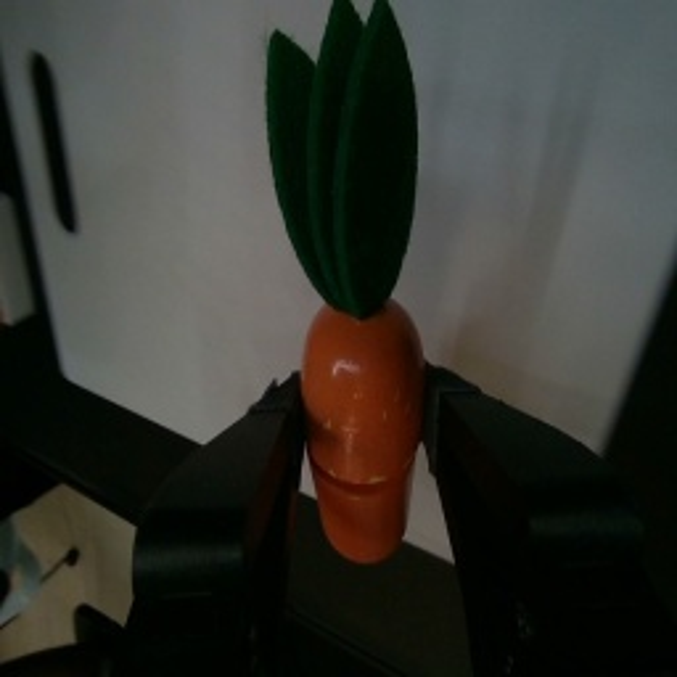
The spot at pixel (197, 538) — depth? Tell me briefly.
71 mm or so.
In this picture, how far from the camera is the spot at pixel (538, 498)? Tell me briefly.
Roughly 72 mm.
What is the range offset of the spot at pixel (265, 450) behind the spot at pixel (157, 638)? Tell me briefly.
The gap is 26 mm.
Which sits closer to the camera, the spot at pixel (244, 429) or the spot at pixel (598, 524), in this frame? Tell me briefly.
the spot at pixel (598, 524)
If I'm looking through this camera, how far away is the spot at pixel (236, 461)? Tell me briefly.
Approximately 88 mm.
